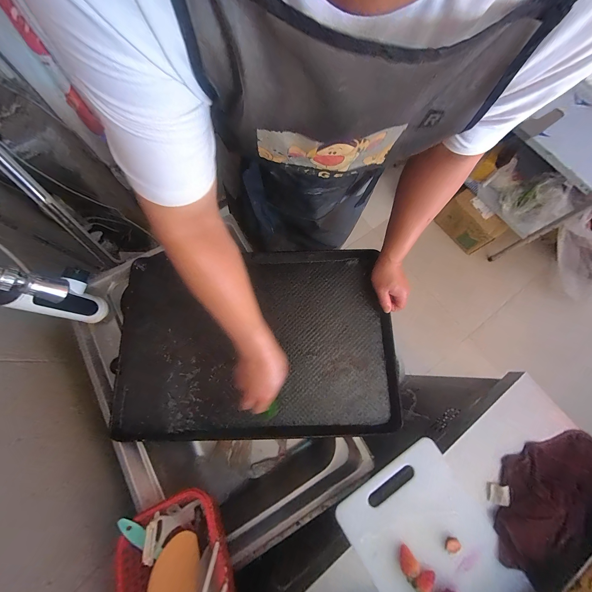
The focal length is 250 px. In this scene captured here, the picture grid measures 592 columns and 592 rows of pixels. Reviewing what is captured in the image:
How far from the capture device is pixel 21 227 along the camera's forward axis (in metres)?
0.757

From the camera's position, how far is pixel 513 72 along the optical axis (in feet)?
0.683

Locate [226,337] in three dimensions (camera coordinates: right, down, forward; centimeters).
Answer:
(-16.0, 9.6, 57.7)

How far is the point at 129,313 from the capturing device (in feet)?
1.902

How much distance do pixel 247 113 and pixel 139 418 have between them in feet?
1.941

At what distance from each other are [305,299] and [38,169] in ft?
3.205

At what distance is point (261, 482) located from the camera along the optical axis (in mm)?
598

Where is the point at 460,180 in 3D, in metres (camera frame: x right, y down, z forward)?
(0.278, -0.195, 0.425)

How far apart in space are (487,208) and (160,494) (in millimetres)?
1708

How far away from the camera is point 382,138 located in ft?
0.911

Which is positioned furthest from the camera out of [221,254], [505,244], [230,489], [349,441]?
[505,244]

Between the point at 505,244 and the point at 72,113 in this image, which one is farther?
the point at 505,244

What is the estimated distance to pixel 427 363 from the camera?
5.056 ft

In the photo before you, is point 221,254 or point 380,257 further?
point 380,257

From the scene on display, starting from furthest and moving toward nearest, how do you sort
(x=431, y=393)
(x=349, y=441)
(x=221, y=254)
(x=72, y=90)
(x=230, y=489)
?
(x=72, y=90)
(x=431, y=393)
(x=230, y=489)
(x=349, y=441)
(x=221, y=254)

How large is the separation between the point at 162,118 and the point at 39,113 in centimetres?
104.4

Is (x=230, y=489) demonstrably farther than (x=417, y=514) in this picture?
Yes

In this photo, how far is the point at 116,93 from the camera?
184 millimetres

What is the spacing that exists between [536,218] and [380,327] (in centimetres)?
116.1

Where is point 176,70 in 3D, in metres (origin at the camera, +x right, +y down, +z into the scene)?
(-0.086, -0.162, 0.181)

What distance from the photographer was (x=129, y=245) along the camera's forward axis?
1.236 m

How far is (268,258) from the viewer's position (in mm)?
619

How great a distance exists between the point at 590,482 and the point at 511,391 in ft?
0.606
